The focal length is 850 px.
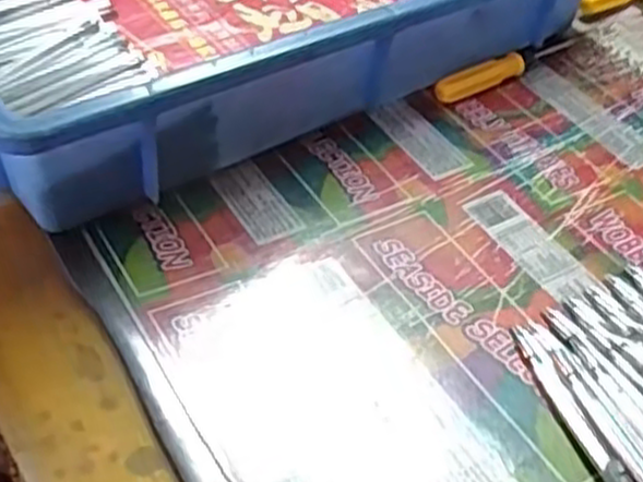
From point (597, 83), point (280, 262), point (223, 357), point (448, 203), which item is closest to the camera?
point (223, 357)

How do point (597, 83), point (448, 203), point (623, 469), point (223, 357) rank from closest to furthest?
point (623, 469), point (223, 357), point (448, 203), point (597, 83)

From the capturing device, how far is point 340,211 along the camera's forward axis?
46.0cm

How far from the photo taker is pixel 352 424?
1.170 feet

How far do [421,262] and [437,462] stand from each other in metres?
0.118

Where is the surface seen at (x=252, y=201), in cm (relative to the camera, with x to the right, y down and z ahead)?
(-3.7, -2.1, 45.7)

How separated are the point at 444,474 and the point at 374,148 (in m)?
0.217

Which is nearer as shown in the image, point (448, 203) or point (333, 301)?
point (333, 301)

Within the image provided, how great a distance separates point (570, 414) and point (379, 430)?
3.37 inches

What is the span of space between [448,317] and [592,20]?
315mm

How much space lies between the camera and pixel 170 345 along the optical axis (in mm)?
383

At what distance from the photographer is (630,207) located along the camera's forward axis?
1.552 ft

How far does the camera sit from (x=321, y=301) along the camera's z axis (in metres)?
0.404

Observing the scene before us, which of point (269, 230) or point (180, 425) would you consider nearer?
point (180, 425)

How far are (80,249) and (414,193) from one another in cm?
18.2

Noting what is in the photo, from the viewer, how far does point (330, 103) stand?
0.470 meters

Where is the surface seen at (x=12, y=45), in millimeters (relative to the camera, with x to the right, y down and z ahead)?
(-182, -115, 501)

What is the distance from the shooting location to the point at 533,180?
0.486m

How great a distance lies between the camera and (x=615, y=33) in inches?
23.94

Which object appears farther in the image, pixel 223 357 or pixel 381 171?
pixel 381 171

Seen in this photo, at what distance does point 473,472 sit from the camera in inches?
13.64

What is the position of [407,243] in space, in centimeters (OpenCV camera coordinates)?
(4.5, 0.2, 44.2)

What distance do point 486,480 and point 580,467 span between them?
4.2cm
